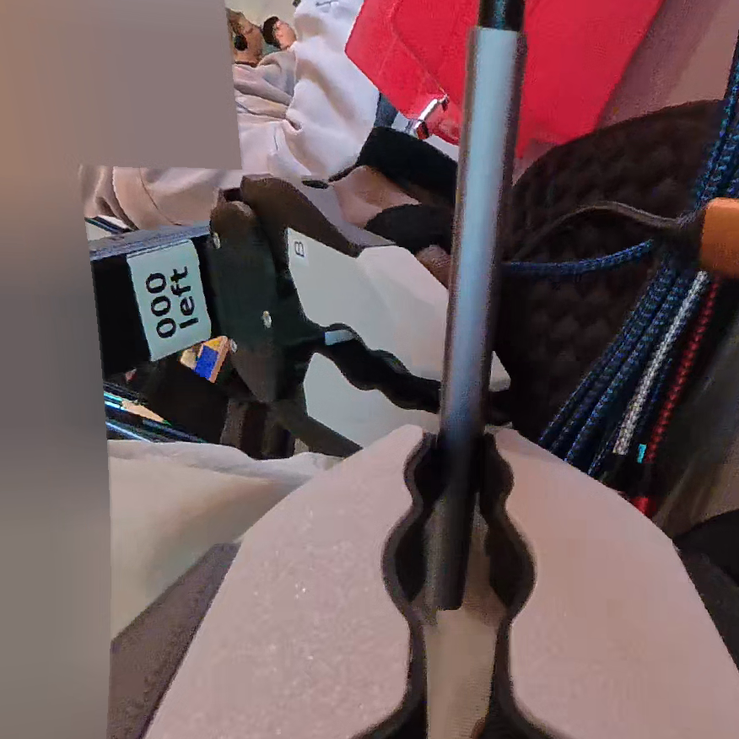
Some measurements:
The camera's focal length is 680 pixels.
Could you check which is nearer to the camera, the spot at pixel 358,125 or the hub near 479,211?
The hub near 479,211.
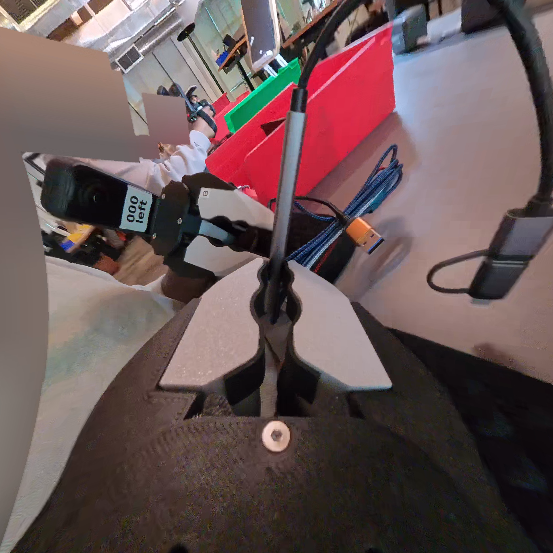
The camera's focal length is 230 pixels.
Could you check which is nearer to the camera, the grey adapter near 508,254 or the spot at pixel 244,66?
The grey adapter near 508,254.
